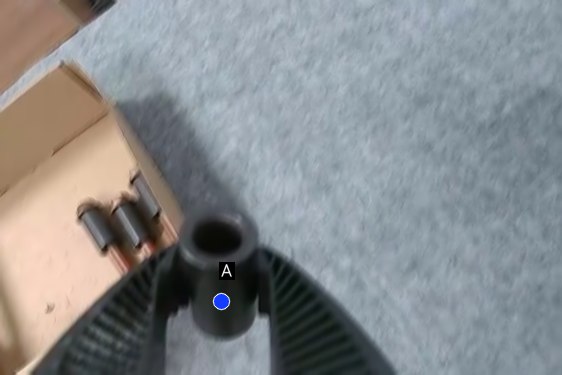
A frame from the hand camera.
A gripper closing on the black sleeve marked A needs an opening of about 20 millimeters.
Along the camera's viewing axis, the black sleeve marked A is 121 millimeters out.
